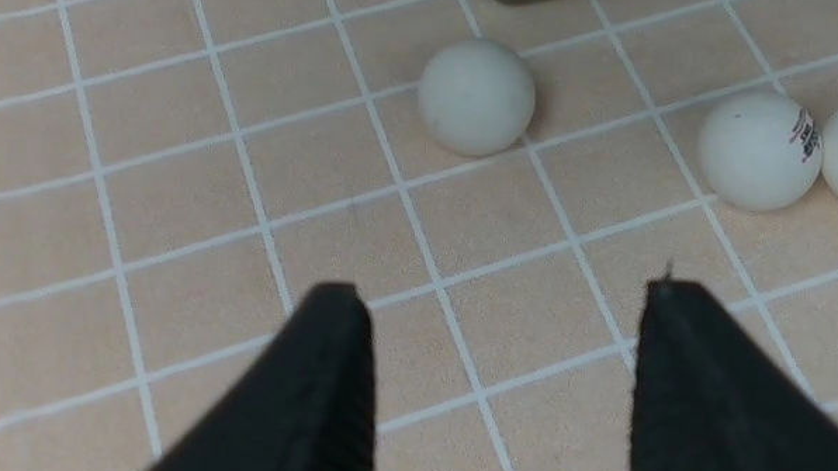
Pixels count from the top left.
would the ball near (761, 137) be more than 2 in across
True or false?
false
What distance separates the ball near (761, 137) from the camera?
Somewhere near 16.0 in.
